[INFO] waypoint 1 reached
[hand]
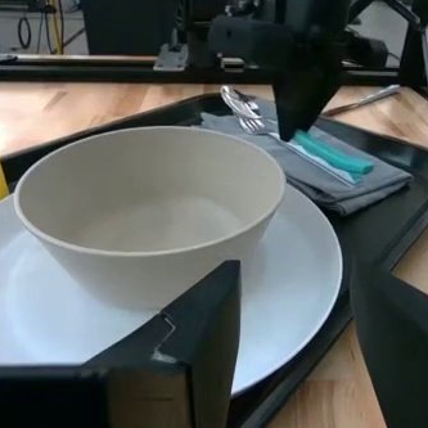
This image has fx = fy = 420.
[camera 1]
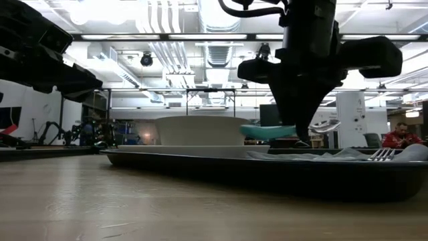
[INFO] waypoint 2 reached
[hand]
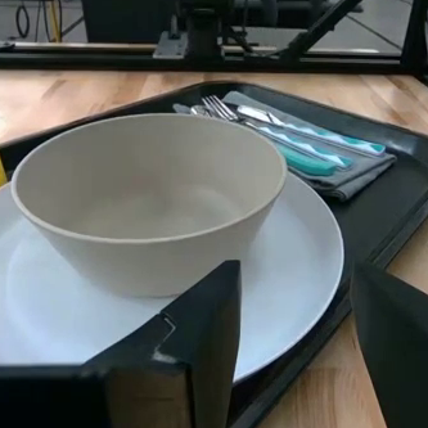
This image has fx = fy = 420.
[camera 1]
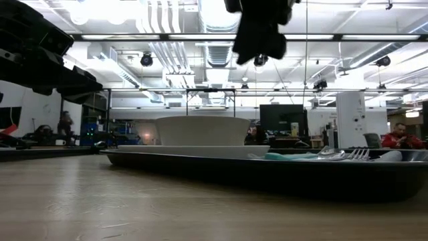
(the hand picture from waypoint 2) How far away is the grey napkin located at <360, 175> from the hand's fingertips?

11.8 inches

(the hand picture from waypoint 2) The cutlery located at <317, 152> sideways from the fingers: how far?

right: 1.9 inches

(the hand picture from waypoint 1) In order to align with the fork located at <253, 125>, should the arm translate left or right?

left

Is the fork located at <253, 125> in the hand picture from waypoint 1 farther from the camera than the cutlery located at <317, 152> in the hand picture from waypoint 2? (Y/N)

Y

